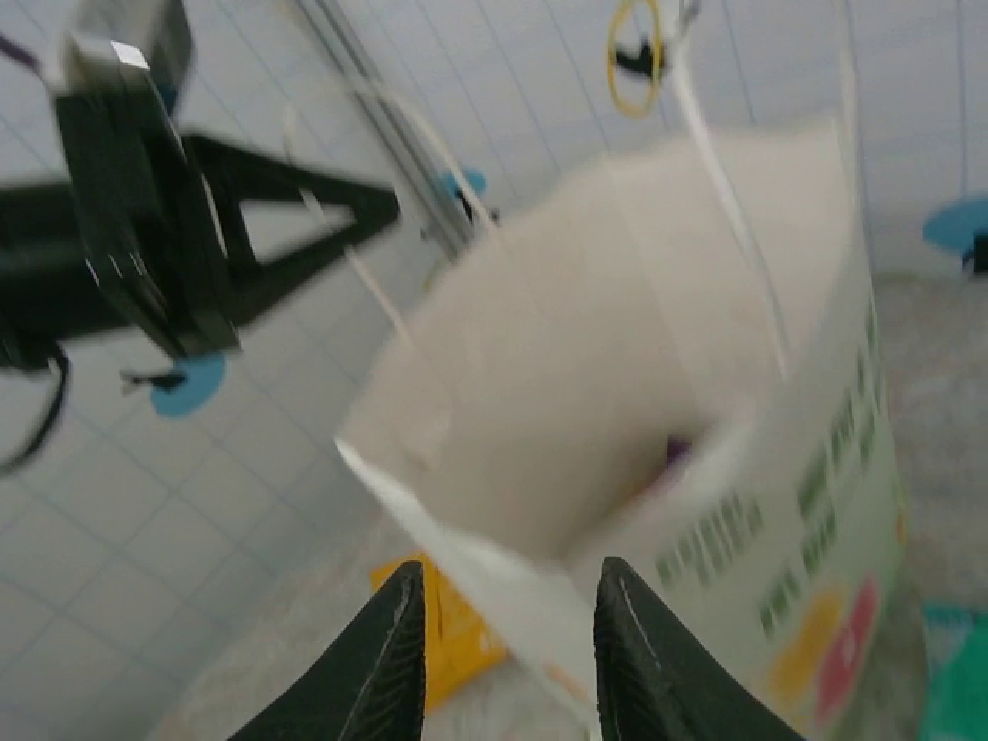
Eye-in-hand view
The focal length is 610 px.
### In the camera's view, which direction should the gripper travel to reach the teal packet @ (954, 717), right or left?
right

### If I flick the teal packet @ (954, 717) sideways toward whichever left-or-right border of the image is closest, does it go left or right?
right

